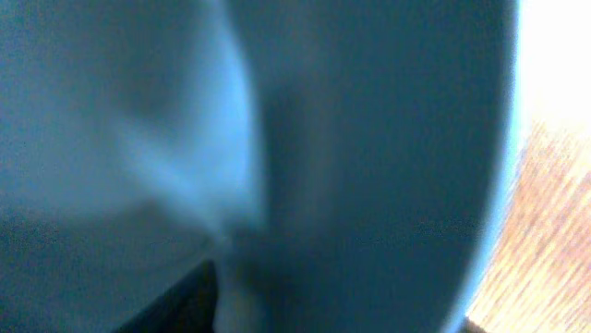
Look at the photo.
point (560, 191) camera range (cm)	8.1
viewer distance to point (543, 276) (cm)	9.2
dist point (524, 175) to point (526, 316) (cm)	5.3
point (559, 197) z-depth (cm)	8.1
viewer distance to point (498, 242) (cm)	8.9
